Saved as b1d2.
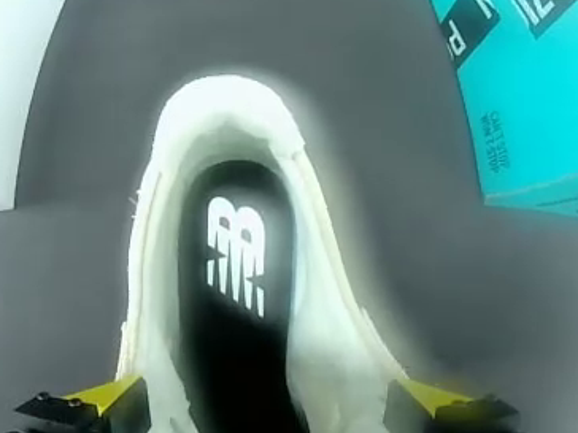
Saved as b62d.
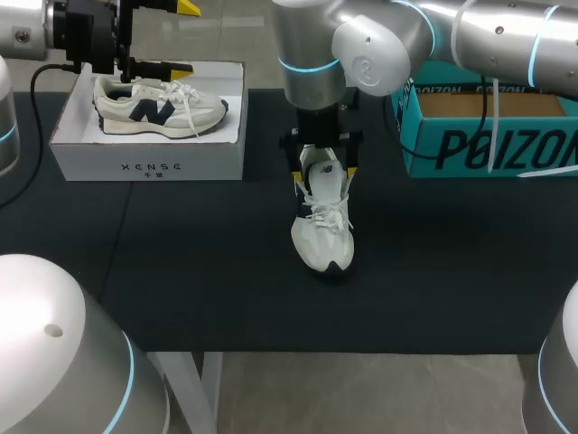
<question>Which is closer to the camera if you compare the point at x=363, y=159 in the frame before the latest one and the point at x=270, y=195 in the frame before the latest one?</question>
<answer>the point at x=270, y=195 in the frame before the latest one</answer>
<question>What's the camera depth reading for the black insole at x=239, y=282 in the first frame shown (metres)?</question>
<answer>0.165 m</answer>
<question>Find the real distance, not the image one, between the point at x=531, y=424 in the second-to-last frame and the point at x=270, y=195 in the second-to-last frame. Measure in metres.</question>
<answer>0.346 m</answer>
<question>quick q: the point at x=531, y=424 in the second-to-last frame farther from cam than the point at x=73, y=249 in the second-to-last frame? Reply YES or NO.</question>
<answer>YES</answer>
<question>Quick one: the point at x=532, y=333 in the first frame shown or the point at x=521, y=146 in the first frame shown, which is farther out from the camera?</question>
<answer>the point at x=532, y=333 in the first frame shown</answer>
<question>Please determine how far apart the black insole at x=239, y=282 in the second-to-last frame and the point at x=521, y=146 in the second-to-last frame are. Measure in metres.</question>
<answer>0.210 m</answer>
